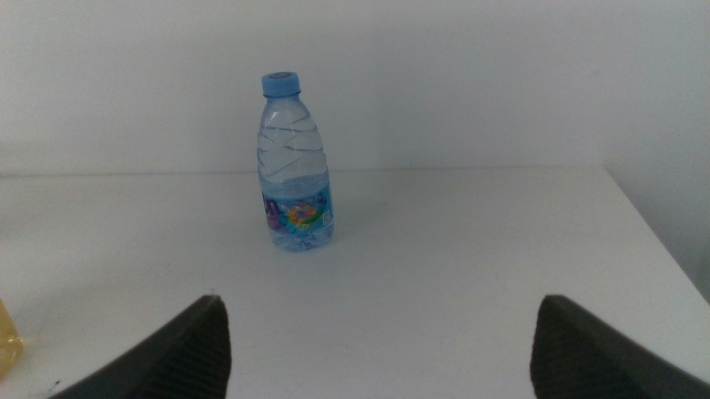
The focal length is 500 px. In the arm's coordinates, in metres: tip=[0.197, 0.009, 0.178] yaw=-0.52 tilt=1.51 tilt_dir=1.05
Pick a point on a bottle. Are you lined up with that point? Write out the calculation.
Bottle: at (294, 178)
Going straight down, the gripper lands: below the image
Error right in the image ≈ -0.066 m
Error up in the image ≈ 0.325 m
Image right, in the arm's axes = (cos(yaw), sin(yaw)) = (cos(-0.52), sin(-0.52)) = (0.868, -0.497)
Image up, in the arm's axes = (-sin(yaw), cos(yaw)) = (0.497, 0.868)
Move = error right × image right + error up × image up = -0.066 × (0.868, -0.497) + 0.325 × (0.497, 0.868) = (0.104, 0.315) m
Target = tip + move = (0.197, 0.009) + (0.104, 0.315) = (0.301, 0.324) m
Length of the move = √(0.104² + 0.315²) = 0.332 m
Lined up (within 0.02 m)? 0.332 ≥ 0.02, so no
